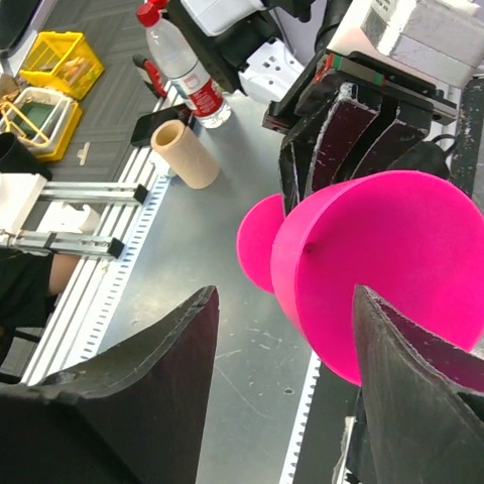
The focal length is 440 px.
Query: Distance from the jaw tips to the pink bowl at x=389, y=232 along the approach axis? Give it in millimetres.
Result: Around 40mm forward.
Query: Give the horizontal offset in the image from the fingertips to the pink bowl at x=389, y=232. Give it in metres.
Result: 0.044m right, roughly.
